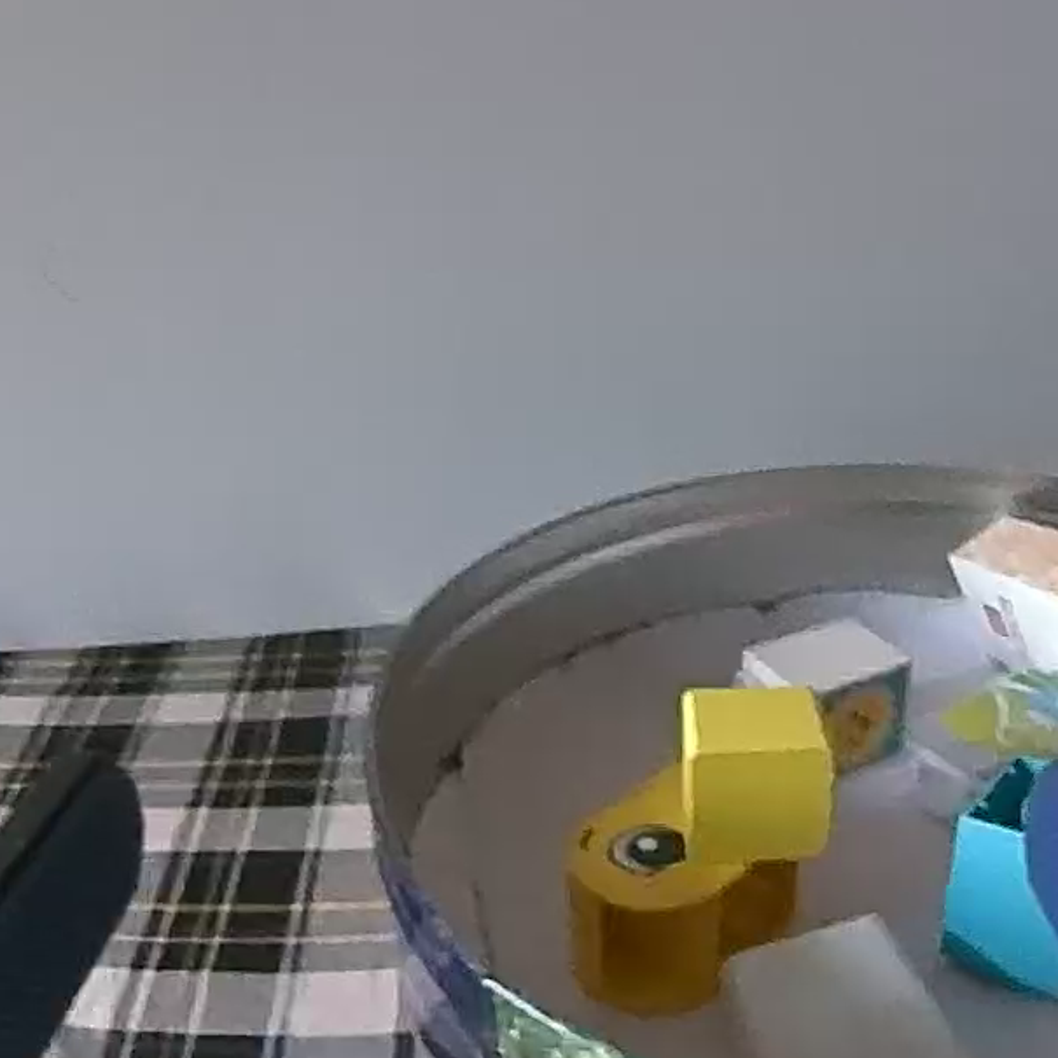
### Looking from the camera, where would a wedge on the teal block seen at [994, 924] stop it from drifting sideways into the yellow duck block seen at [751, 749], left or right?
left

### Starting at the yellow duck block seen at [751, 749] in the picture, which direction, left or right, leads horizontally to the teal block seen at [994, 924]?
right

